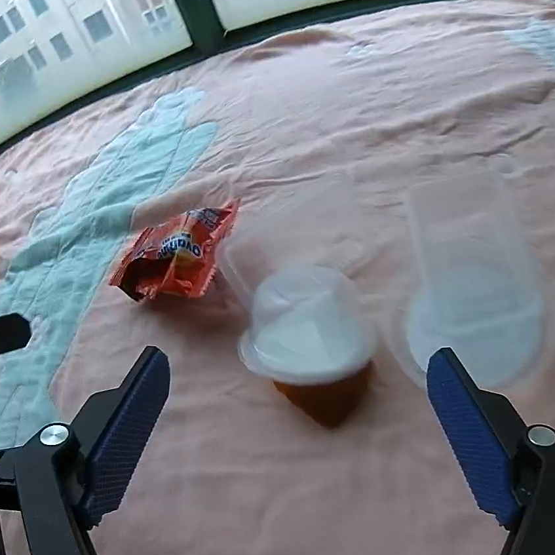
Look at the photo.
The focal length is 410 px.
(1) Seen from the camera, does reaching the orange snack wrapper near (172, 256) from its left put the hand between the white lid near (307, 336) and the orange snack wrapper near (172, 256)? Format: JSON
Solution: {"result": "no"}
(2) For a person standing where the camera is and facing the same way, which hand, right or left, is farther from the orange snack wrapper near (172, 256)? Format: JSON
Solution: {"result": "right"}
